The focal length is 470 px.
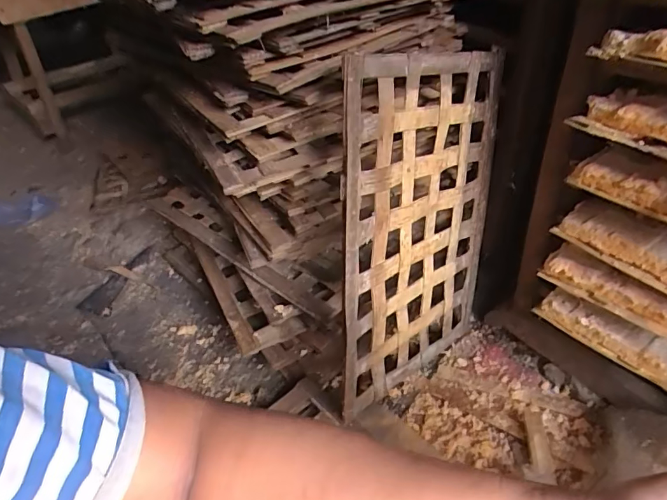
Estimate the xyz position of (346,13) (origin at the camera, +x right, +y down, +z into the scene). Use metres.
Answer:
(0.016, -0.294, 0.576)

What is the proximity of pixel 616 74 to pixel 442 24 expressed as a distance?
0.844 ft

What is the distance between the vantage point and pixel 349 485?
25.1 centimetres

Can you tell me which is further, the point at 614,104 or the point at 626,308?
the point at 626,308

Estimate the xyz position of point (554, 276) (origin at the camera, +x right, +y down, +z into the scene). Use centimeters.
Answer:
(34.3, 4.1, 72.2)

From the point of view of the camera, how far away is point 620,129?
0.58 meters

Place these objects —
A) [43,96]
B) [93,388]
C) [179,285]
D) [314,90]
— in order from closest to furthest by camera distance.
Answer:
[93,388]
[314,90]
[179,285]
[43,96]

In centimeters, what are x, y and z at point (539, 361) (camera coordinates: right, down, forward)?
(38.6, 20.8, 87.2)

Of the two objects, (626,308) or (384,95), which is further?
(626,308)

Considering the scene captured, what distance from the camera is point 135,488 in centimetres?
24.5

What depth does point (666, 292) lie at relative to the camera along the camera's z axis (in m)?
0.61

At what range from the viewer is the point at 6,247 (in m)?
1.32

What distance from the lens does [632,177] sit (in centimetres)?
58.5

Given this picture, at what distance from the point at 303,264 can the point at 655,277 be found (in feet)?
1.71

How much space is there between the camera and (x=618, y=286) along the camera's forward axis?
65.9cm

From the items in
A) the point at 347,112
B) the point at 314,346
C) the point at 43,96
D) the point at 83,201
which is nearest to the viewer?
the point at 347,112

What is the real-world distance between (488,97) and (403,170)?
9.02 inches

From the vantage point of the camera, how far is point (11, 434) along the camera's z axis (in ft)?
0.67

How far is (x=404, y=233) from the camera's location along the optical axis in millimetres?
695

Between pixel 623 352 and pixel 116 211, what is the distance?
52.53 inches

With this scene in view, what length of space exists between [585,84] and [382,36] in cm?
29.8

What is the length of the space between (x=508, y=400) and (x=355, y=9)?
0.65 m

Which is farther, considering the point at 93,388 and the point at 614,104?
the point at 614,104
